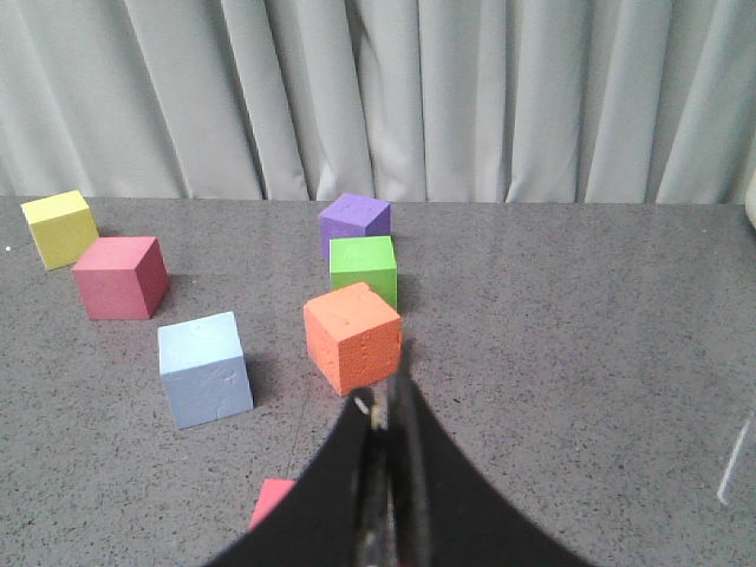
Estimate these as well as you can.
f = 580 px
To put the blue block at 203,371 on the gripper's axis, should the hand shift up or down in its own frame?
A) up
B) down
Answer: B) down
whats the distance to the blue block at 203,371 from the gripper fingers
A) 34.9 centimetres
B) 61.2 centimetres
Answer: A) 34.9 centimetres
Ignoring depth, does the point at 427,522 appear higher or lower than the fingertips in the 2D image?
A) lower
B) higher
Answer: A) lower
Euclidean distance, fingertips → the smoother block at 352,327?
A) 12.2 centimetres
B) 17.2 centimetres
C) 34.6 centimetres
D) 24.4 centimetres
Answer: C) 34.6 centimetres
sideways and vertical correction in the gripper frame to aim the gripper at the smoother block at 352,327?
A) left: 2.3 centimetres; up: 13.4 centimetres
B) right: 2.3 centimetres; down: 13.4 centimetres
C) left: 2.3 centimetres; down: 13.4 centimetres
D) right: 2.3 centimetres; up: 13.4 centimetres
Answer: C) left: 2.3 centimetres; down: 13.4 centimetres
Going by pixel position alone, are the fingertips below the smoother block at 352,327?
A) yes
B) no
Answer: A) yes
